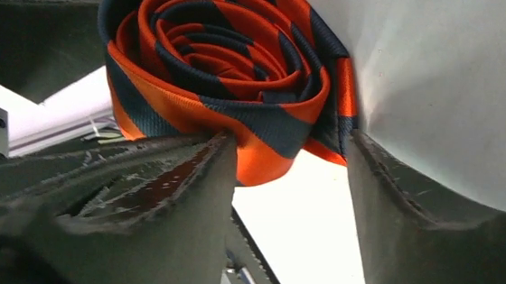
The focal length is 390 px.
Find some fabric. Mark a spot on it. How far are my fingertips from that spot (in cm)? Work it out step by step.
Where the fingertips would meet: at (289, 137), depth ≈ 14.9 cm
Fabric: at (228, 58), depth ≈ 15.5 cm
Forward = object depth − fingertip depth = 15.5 − 14.9 = 0.6 cm
Right of the fingertips ≈ -2.4 cm
Down from the fingertips ≈ -3.1 cm
Total distance = √(forward² + right² + down²) = √(0.6² + (-2.4)² + (-3.1)²) = 4.0 cm
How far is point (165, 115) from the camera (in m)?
0.127
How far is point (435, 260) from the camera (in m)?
0.055
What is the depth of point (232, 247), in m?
0.371
